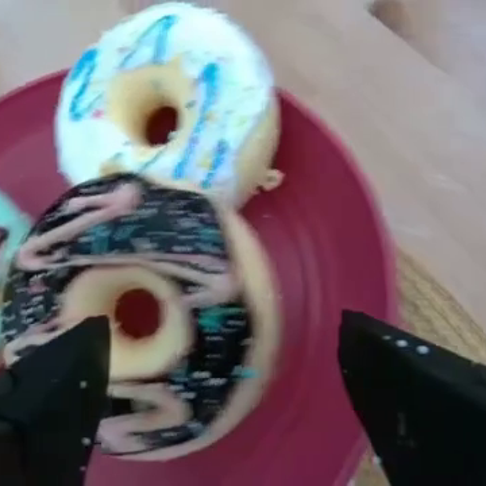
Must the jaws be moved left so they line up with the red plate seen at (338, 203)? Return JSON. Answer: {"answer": false}
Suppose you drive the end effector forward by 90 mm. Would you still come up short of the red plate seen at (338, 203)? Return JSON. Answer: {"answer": false}
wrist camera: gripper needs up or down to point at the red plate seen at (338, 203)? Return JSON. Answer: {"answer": "up"}
